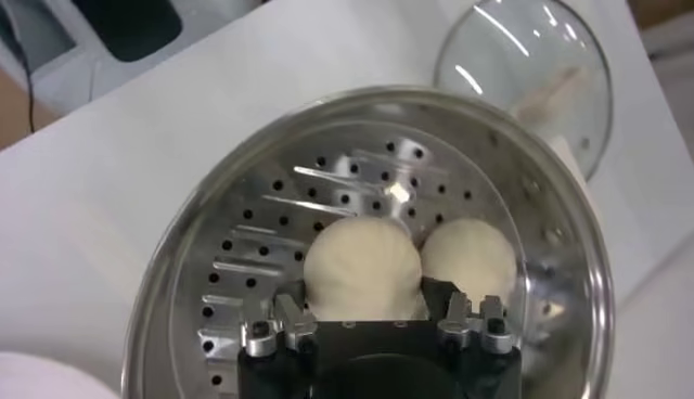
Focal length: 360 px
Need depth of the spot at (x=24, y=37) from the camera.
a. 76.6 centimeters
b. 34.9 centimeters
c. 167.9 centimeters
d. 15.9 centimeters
a
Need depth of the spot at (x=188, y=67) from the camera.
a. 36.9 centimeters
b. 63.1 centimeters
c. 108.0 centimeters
a
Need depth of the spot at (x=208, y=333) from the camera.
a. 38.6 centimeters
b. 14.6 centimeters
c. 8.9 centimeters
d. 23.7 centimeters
d
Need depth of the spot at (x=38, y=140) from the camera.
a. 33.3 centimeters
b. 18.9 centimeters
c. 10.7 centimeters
a
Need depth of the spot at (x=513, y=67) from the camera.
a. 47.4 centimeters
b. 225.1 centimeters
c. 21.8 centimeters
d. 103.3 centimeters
a
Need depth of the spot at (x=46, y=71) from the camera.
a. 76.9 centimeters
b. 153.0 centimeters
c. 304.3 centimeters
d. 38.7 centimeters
a
